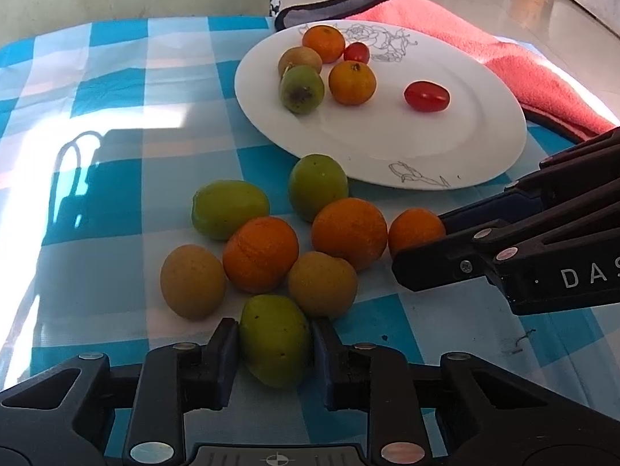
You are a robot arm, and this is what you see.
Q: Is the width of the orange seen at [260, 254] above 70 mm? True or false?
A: false
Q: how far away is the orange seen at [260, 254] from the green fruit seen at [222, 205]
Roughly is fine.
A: about 33 mm
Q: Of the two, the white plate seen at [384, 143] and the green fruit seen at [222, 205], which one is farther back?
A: the white plate
